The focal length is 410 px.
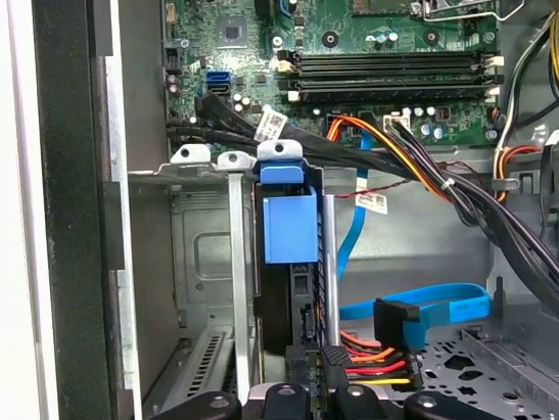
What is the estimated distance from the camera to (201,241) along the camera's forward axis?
1.024 ft

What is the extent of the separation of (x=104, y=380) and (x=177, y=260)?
17.0cm

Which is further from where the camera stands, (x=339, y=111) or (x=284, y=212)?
(x=339, y=111)

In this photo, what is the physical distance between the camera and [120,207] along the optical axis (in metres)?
0.15

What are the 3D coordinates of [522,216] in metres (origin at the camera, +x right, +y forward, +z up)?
(0.159, 0.260, -0.004)

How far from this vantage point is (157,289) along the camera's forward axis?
253 mm

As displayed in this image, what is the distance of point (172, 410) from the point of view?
10.3cm

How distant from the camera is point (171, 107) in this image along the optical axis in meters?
0.29

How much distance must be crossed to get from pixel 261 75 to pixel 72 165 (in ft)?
0.60

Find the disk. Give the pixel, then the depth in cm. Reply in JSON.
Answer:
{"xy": [290, 230], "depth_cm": 15.8}

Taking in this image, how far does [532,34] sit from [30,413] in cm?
49.2

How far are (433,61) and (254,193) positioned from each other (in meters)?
0.20

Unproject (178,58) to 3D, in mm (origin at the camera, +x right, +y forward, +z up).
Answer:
(-71, 286, 107)

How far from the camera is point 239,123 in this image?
0.771 ft

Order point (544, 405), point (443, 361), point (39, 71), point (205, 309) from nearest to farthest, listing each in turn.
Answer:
point (39, 71) → point (544, 405) → point (443, 361) → point (205, 309)

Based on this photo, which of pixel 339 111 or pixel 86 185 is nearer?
pixel 86 185

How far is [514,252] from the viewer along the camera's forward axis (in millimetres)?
206

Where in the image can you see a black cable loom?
[504, 235]

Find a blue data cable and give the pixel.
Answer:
(424, 305)

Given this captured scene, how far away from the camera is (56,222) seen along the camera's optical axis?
0.14 metres
